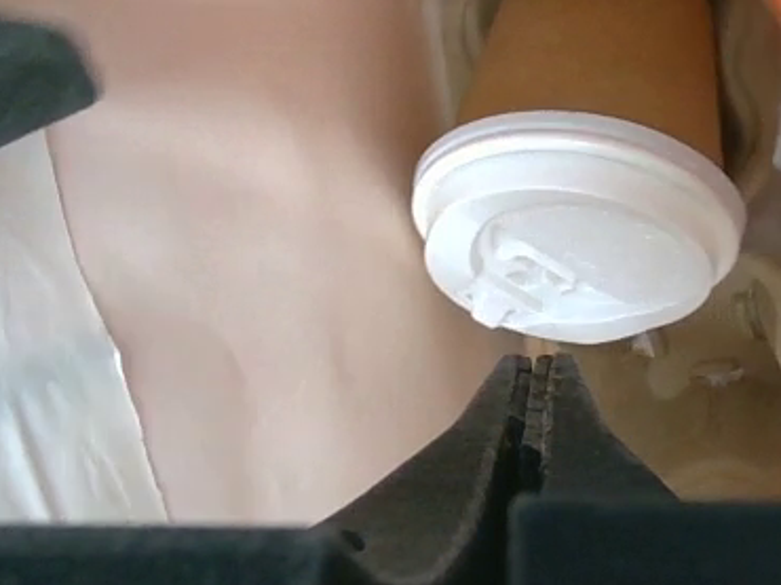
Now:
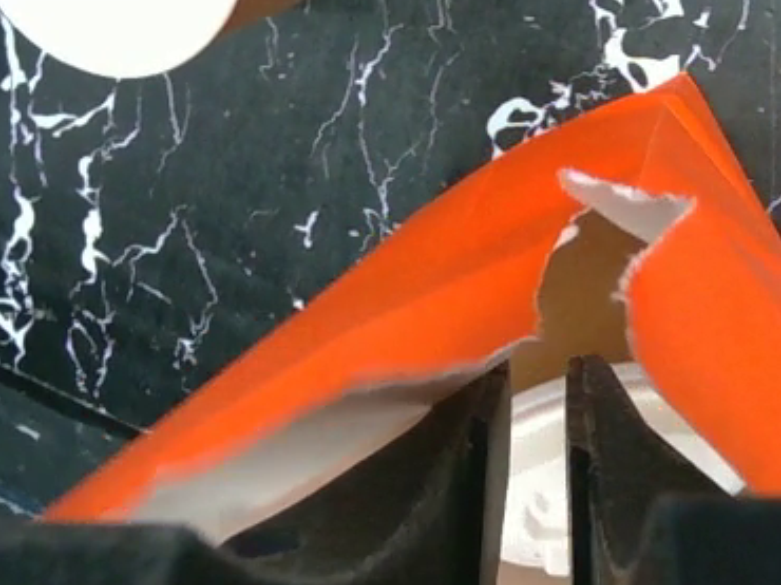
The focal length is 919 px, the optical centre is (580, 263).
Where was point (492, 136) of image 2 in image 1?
hidden
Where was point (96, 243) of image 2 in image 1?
hidden
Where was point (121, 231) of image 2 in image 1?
hidden
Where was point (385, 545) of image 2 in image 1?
on the gripper
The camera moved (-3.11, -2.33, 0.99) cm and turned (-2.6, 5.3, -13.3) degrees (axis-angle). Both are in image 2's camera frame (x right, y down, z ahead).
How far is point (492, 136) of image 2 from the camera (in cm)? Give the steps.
Same point in image 1: hidden, so can't triangulate
Depth ≈ 34.1 cm
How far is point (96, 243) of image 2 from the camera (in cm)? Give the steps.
Same point in image 1: hidden, so can't triangulate
Depth ≈ 39.4 cm
